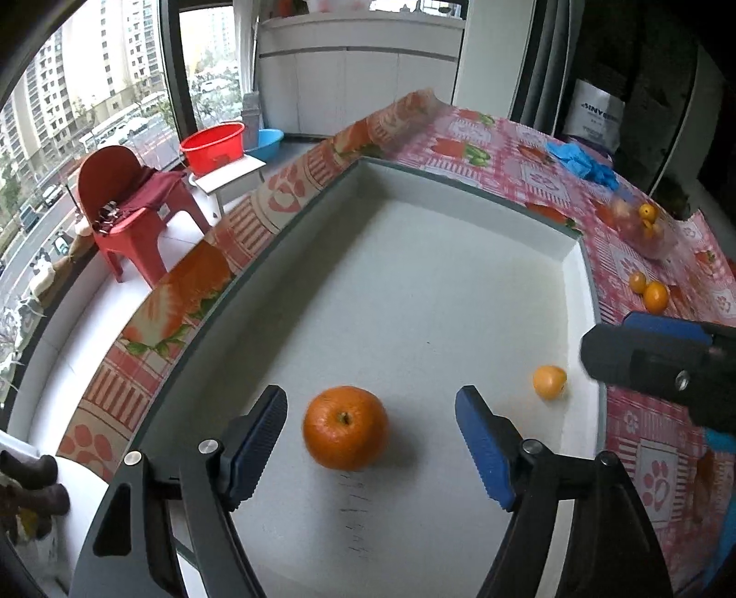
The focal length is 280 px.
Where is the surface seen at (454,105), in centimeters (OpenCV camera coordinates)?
(37.0, -93.4, 97.3)

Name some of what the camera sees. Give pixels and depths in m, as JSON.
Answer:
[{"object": "orange", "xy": [344, 428], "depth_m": 0.102}, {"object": "white tray", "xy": [459, 294], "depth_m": 0.182}]

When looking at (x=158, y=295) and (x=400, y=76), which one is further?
(x=400, y=76)

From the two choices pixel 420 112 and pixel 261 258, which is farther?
pixel 420 112

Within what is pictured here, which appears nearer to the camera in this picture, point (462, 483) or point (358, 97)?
point (462, 483)

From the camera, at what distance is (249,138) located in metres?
1.209

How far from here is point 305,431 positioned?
0.348ft

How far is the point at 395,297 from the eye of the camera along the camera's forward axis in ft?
0.580

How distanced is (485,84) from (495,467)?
4.448 ft

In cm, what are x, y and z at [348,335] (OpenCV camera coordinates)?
(-1.2, 1.2, 16.0)

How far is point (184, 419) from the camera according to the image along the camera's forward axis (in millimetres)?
118

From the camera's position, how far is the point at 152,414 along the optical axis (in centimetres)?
9.6

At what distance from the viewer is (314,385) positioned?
142 millimetres

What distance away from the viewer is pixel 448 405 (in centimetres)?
14.0

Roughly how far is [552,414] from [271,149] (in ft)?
5.306

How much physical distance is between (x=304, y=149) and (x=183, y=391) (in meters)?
1.663

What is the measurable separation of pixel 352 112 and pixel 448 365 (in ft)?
5.138

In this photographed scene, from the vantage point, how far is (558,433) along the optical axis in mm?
130
